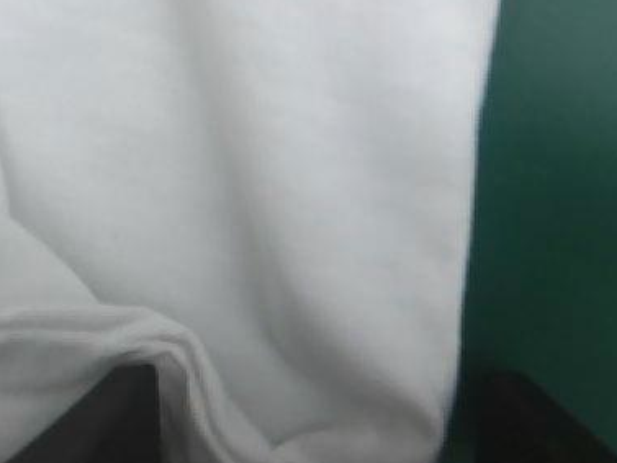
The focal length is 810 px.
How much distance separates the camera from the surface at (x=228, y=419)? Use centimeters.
12.6 centimeters
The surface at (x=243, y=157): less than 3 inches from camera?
no
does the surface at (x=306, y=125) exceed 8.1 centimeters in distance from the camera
yes
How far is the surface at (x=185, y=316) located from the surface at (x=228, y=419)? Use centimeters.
1.7 centimeters
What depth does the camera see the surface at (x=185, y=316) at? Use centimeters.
12.5 centimeters
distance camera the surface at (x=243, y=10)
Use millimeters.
103 millimeters
